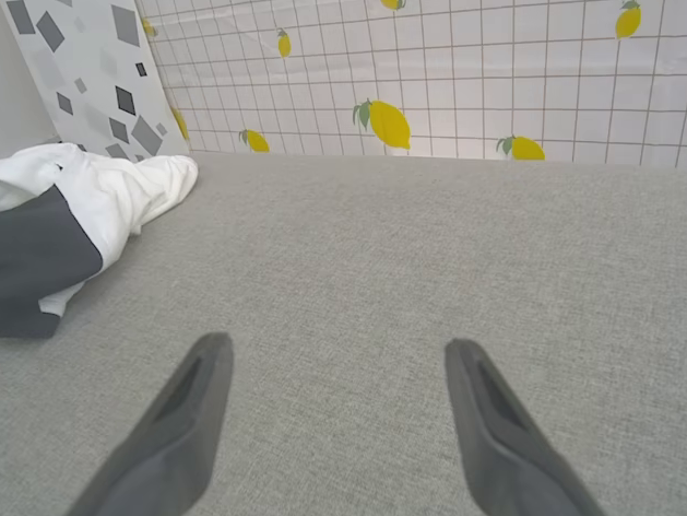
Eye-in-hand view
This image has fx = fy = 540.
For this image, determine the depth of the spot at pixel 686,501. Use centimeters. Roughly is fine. ~17 centimeters.
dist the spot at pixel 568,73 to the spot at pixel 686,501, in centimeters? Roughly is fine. ~77 centimeters.
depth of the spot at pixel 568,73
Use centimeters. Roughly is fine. ~83 centimeters.
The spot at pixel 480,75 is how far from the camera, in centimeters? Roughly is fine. ~89 centimeters.
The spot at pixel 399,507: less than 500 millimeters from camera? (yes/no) Yes.
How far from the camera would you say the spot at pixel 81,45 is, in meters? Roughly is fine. ~1.31 meters.
